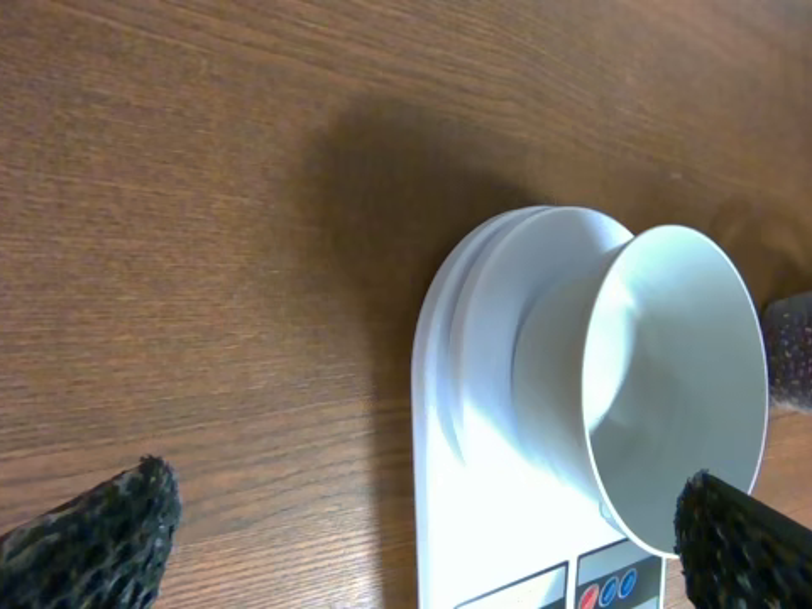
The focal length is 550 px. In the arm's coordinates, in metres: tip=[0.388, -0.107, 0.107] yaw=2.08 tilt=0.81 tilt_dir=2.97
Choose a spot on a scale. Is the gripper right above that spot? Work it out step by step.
Scale: at (521, 547)
Spot straight below the gripper: (248, 440)
Gap right in the picture ≈ 0.111 m
Gap up in the picture ≈ -0.048 m
Picture right, in the arm's axes = (cos(yaw), sin(yaw)) = (cos(2.08), sin(2.08)) = (-0.487, 0.873)
Picture up, in the arm's axes = (-sin(yaw), cos(yaw)) = (-0.873, -0.487)
Move = gap right * picture right + gap up * picture up = 0.111 * (-0.487, 0.873) + (-0.048) * (-0.873, -0.487) = (-0.012, 0.120) m
Goal = tip + move = (0.388, -0.107) + (-0.012, 0.120) = (0.376, 0.013) m
Distance to move = sqrt((-0.012)^2 + 0.120^2) = 0.121 m
Lined up (within 0.02 m)? 0.121 >= 0.02, so no
